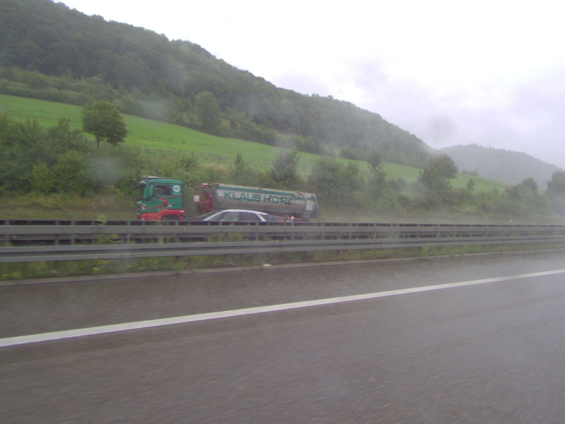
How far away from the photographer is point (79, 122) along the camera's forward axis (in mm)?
35259

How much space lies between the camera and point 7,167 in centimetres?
2759

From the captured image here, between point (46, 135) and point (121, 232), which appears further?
point (46, 135)

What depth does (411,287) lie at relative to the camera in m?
7.67

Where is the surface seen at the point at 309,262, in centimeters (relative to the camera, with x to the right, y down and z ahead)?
(85, 150, 1116)

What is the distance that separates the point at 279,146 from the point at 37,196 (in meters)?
22.7

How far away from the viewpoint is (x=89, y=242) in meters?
8.82

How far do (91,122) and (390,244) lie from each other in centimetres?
3288

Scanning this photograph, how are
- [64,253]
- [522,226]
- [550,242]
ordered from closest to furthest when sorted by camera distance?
[64,253]
[522,226]
[550,242]

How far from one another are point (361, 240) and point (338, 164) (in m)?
30.6

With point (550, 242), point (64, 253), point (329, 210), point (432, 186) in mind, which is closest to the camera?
point (64, 253)

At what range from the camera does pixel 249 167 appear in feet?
125

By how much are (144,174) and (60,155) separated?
6338 mm

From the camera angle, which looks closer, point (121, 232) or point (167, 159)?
point (121, 232)

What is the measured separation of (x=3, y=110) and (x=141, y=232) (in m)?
27.2

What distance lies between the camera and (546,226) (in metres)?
19.4

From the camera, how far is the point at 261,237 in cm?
1207

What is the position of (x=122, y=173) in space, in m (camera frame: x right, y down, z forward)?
(-13.53, -3.13, 31.22)

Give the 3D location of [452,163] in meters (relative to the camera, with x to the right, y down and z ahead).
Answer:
(29.40, -8.15, 61.61)

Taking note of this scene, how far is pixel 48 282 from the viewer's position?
789cm

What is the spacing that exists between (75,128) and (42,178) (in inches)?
244

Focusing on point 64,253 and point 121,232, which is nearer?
point 64,253

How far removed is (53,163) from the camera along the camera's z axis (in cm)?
2906
